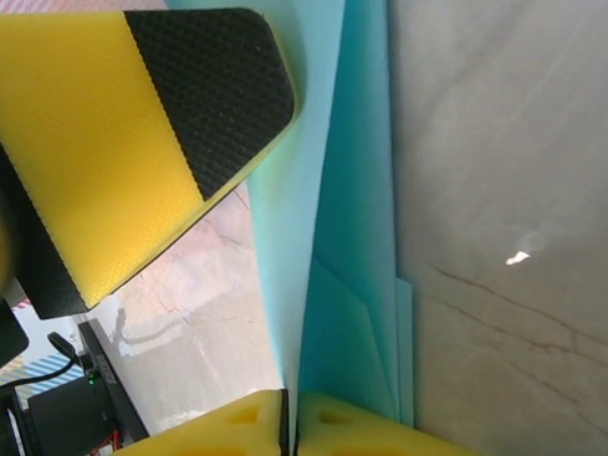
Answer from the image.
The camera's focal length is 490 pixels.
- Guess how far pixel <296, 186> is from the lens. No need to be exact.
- about 8 cm
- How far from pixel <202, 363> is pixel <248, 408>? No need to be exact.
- about 9 cm
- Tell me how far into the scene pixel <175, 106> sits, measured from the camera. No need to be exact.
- about 7 cm
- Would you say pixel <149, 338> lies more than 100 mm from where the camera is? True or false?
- true
